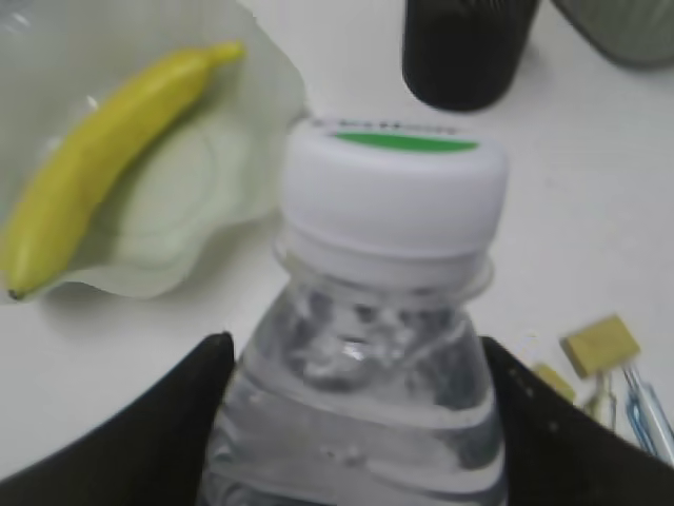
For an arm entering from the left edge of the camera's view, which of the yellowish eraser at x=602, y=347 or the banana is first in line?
the banana
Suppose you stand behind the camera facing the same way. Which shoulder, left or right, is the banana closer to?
left
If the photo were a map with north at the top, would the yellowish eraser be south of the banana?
yes
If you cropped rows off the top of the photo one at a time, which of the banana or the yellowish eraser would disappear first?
the banana
